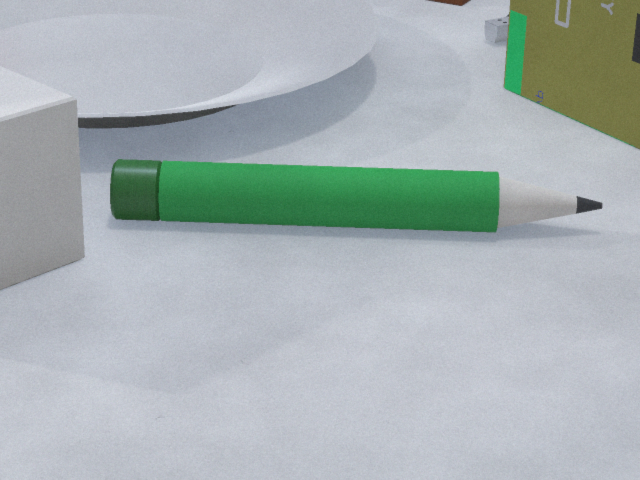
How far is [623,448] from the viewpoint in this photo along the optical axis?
1.141 ft

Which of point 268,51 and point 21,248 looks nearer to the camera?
point 21,248

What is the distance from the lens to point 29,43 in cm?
58.5

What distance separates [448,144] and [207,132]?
0.266ft

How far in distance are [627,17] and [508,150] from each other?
0.06 m

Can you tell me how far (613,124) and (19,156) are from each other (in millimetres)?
214

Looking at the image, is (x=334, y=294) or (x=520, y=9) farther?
(x=520, y=9)

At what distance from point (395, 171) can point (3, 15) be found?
23.0cm

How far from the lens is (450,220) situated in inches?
17.39

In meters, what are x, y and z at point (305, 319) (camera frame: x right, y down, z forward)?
(-0.004, 0.021, 0.400)

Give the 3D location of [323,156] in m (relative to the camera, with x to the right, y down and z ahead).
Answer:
(0.001, -0.027, 0.500)

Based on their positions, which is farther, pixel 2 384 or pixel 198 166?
pixel 198 166

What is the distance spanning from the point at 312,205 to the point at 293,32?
0.16 meters

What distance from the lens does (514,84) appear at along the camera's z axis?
0.56m

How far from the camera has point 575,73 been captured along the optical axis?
1.731 feet

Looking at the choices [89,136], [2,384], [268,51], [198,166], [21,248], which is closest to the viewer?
[2,384]

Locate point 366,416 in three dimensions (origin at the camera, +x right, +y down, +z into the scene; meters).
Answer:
(0.011, 0.041, 0.358)

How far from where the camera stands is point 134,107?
0.53 m

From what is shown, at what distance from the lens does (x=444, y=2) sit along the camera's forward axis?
2.155 ft

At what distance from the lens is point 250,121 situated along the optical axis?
1.730 feet

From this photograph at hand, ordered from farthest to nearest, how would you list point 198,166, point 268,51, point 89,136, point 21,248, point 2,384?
point 268,51 → point 89,136 → point 198,166 → point 21,248 → point 2,384

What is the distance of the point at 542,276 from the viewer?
42.5cm
